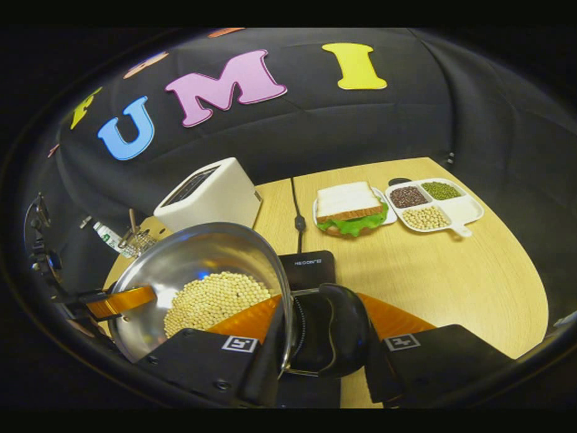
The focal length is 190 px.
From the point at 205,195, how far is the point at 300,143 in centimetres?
38.5

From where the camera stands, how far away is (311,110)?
454 millimetres

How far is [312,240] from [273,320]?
0.662 ft

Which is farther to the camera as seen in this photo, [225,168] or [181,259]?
[225,168]

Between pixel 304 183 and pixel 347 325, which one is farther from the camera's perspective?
pixel 304 183

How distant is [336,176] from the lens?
0.428 meters

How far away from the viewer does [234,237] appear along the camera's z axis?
19.1 cm

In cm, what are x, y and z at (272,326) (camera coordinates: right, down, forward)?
(-1.2, 6.6, 8.4)

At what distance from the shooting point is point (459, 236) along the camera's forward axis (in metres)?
0.178

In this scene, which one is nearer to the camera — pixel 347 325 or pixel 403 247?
pixel 347 325

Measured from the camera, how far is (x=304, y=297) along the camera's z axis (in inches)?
5.07

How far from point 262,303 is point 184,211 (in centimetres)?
21.2

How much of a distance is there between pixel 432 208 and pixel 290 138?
0.449m

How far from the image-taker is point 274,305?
0.380 ft

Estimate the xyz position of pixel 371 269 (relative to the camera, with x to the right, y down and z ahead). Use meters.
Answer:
(0.099, 0.072, 0.204)

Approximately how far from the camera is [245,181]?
0.394 meters

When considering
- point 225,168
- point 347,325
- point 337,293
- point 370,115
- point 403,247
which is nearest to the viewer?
point 347,325

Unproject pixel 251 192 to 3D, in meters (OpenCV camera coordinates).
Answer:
(-0.083, -0.061, 0.409)

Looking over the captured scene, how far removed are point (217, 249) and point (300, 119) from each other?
1.528 ft

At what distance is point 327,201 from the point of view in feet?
0.968

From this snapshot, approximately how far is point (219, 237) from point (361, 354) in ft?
0.622

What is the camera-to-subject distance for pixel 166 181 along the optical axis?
644 millimetres

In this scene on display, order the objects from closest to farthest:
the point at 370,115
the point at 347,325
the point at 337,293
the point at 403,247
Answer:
the point at 347,325
the point at 337,293
the point at 403,247
the point at 370,115
